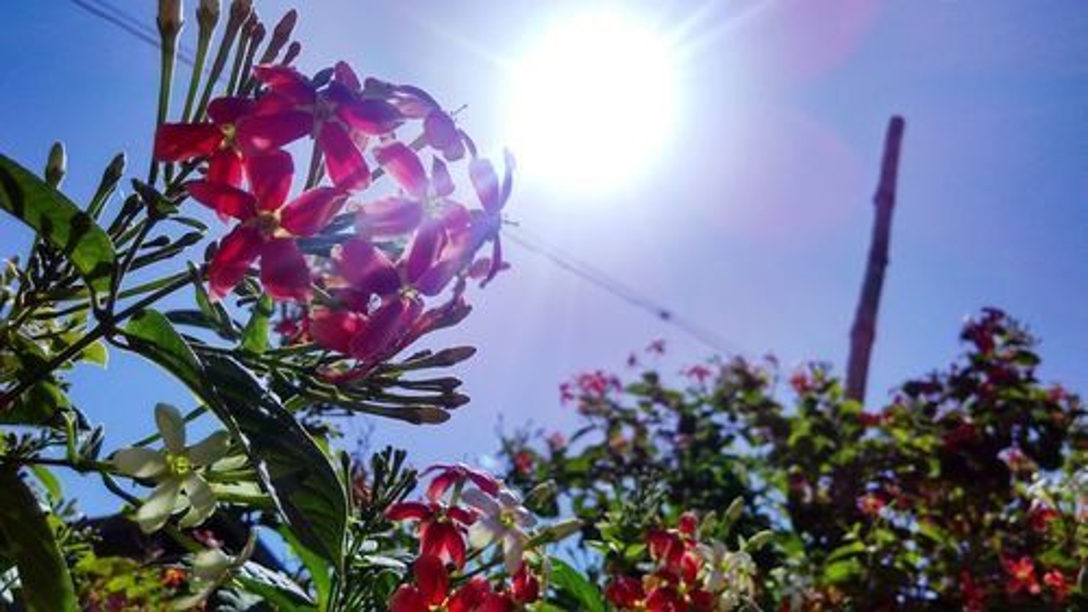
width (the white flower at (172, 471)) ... 3.1 cm
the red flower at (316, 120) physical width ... 3.7 cm
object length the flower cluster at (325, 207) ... 9.7 cm
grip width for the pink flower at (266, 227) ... 3.7 cm
